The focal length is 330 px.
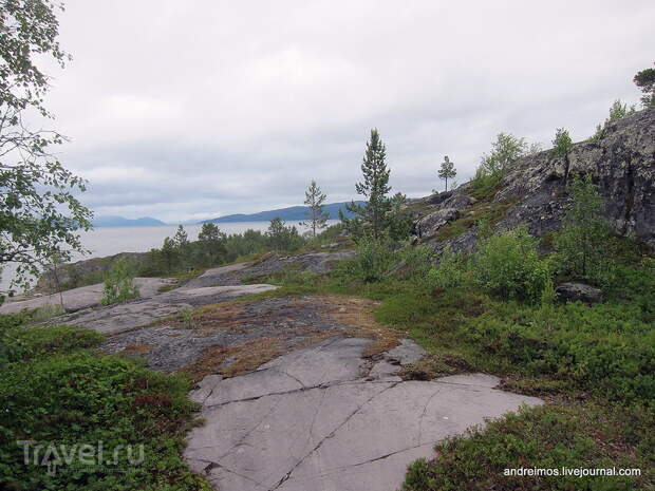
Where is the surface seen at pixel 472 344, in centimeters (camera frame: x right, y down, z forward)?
(452, 309, 1034)

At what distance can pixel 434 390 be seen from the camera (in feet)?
25.5

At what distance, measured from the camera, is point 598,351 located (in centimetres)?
865

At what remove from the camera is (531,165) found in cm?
5141

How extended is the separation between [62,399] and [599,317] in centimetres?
1500

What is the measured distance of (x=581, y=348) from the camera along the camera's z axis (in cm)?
874

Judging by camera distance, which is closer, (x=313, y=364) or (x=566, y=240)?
(x=313, y=364)

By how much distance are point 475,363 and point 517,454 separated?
12.7 ft

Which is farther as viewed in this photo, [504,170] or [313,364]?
[504,170]

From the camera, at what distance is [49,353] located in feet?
37.7

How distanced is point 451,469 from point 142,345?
35.3 ft

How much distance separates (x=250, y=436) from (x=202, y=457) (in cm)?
93

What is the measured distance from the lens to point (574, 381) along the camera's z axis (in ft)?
26.2

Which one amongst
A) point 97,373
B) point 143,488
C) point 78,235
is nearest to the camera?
point 143,488

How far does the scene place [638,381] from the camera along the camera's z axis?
740cm

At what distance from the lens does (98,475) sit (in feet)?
18.6

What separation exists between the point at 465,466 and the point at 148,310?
1819cm

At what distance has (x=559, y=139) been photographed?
37625mm

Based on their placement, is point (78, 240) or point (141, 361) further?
point (141, 361)

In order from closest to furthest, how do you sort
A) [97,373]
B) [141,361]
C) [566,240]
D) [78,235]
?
[78,235], [97,373], [141,361], [566,240]

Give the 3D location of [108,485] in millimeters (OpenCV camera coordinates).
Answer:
(-3568, 3903, 5414)

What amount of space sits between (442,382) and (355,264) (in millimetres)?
15423

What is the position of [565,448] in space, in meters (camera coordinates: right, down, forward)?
(3.97, 3.38, 5.54)
